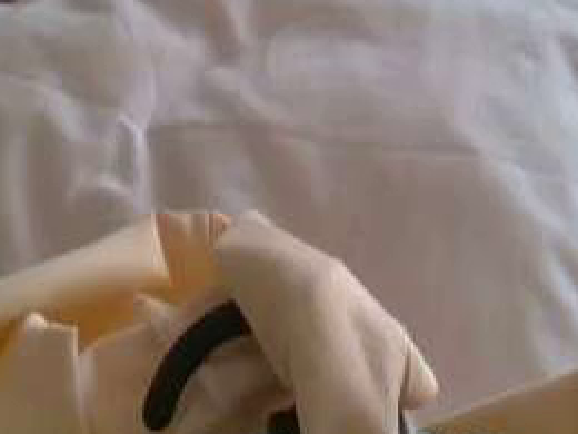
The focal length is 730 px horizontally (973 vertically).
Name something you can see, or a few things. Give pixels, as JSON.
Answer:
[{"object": "clothes hanger", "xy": [196, 357]}]

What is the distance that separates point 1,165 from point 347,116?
0.213 m

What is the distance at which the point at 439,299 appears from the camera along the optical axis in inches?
13.00

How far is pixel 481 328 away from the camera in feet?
1.028

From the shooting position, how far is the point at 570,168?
39.6 centimetres

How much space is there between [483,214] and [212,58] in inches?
9.61

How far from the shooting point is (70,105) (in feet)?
1.561

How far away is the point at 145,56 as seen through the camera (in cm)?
53.3

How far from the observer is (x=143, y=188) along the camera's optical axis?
0.423 m

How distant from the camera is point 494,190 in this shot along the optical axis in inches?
14.95

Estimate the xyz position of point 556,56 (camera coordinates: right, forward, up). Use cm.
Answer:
(18.5, 49.9, 8.3)

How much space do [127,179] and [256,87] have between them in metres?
0.111

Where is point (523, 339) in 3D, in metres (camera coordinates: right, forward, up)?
(0.099, 0.307, -0.039)

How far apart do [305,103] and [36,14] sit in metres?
0.262

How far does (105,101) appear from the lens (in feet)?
1.588
